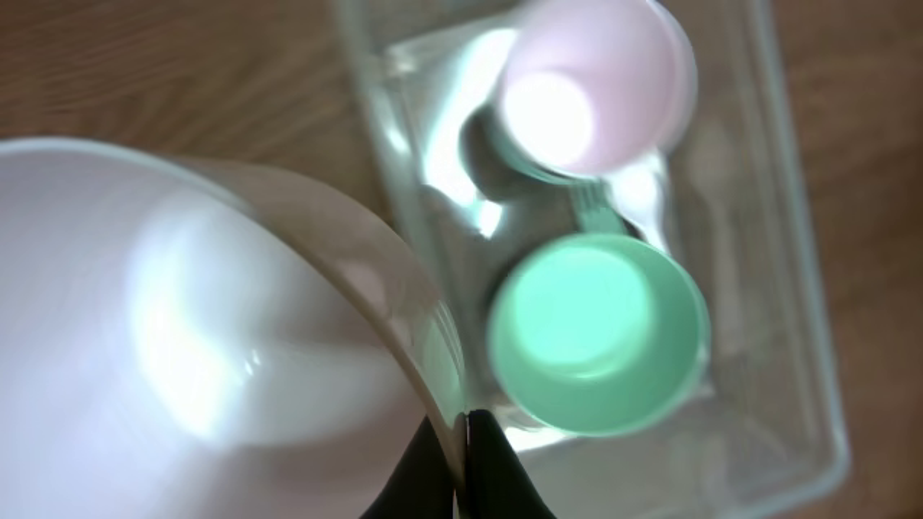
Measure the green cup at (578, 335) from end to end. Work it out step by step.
Actual size ≈ 12.5 cm
Opposite edges: (488, 335), (708, 335)
Apparent size = 708 − 488 = 220 px
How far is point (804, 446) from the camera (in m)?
0.351
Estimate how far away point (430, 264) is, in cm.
31.5
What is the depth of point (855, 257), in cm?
33.4
